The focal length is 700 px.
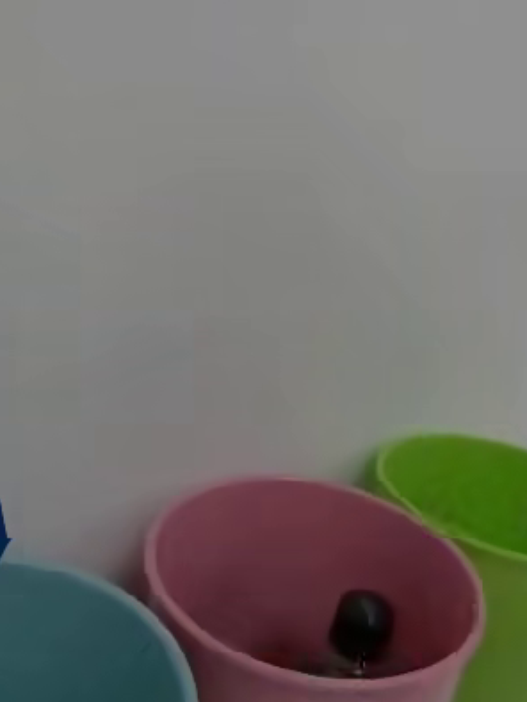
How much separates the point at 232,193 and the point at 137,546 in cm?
19.9

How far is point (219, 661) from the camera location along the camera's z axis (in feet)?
0.904

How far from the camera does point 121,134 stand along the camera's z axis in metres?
0.307

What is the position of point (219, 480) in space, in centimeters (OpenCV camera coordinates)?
(-2.5, 7.4, 40.7)

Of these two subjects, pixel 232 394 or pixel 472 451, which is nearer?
pixel 232 394

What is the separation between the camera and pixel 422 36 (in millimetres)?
398

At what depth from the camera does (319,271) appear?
407 mm

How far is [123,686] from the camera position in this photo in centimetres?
28.6

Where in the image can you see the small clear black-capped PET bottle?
(360, 629)

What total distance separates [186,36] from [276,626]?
0.341m

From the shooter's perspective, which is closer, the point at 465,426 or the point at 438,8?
the point at 438,8

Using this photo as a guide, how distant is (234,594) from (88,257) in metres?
0.226

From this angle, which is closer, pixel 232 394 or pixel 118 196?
pixel 118 196

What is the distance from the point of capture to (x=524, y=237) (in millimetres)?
518

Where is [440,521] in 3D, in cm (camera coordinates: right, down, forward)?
(13.5, 12.8, 53.5)

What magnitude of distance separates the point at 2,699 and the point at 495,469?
0.364 metres

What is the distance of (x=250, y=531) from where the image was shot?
42.1cm

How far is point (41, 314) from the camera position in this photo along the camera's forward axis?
314 mm
